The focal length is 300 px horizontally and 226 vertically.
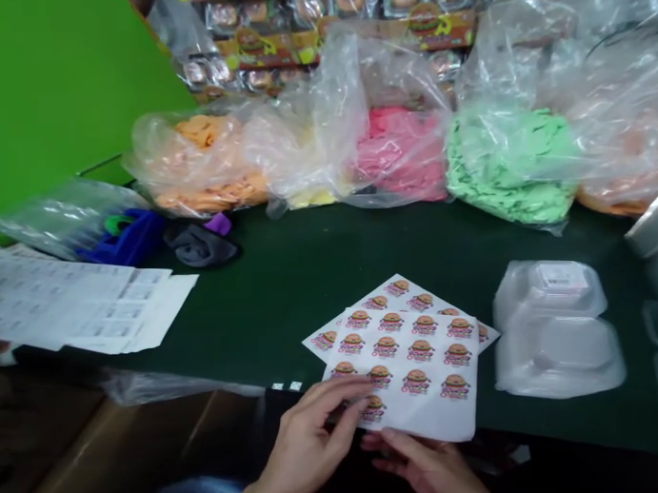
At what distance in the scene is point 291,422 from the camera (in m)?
0.267

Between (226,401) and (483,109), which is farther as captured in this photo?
(226,401)

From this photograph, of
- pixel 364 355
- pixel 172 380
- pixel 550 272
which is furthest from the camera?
pixel 172 380

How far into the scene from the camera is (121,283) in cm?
57.3

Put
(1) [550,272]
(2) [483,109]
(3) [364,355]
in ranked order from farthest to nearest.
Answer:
(2) [483,109]
(3) [364,355]
(1) [550,272]

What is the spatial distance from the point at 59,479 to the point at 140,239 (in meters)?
0.581

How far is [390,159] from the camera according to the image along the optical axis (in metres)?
0.533

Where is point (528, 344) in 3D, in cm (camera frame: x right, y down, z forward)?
(18.4, 11.8, 23.5)

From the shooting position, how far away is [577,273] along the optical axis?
25.9 centimetres

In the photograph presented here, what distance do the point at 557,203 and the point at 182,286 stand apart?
64.7cm

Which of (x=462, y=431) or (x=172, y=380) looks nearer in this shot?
(x=462, y=431)

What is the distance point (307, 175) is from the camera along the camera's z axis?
58.6 cm

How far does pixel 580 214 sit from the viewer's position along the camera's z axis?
489mm

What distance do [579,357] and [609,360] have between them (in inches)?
1.08

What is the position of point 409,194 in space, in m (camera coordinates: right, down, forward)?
(0.157, -0.126, 0.580)

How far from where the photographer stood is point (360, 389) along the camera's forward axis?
299mm

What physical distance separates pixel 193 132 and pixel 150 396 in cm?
72.6

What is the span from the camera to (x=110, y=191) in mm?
735

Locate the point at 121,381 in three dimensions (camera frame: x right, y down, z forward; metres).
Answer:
(-0.433, 0.385, 0.680)

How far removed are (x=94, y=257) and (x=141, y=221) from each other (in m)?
0.114

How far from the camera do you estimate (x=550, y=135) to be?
1.474 feet

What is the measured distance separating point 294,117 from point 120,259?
1.681ft
